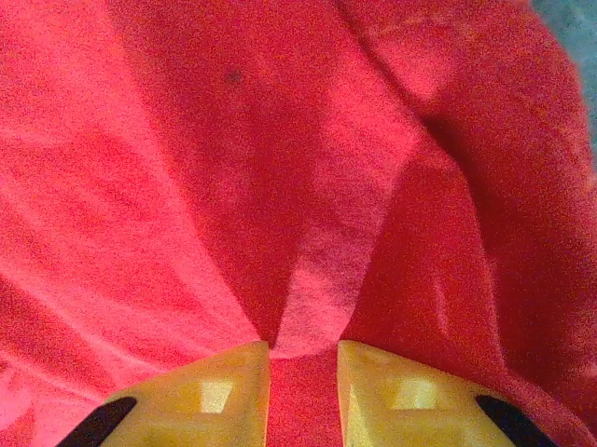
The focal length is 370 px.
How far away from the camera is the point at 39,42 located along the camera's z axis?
77 millimetres

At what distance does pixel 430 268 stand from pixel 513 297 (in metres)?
0.019

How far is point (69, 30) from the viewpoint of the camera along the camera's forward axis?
0.075 m

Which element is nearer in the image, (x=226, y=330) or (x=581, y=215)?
(x=581, y=215)

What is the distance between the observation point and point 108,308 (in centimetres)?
10.2

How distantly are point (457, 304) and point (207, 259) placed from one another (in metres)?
0.058

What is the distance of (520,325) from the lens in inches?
3.13

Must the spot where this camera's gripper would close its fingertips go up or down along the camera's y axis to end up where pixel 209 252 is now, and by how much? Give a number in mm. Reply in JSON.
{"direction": "up", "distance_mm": 27}

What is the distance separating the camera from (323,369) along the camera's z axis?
0.099 metres

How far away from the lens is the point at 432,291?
0.079 m

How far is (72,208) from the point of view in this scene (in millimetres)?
94

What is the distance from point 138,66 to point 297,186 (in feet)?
0.135

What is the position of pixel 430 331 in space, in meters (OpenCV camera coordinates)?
(0.029, 0.025, 0.081)

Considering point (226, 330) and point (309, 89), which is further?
point (226, 330)

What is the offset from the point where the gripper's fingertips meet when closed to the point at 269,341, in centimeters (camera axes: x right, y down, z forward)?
(-0.9, -0.3, 0.3)

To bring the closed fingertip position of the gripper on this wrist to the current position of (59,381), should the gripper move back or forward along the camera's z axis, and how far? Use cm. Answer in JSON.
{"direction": "forward", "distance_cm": 2.6}

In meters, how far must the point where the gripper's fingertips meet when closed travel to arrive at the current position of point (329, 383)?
0.014

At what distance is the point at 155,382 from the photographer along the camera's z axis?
0.227ft

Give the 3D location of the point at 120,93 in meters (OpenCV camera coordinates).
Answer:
(-0.040, -0.028, 0.079)

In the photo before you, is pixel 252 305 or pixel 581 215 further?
pixel 252 305

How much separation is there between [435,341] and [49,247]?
102 millimetres

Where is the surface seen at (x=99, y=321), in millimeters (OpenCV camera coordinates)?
(-59, 29, 104)

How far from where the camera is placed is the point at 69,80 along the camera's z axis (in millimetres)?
80

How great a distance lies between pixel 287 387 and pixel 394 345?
35mm

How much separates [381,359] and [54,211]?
90 mm
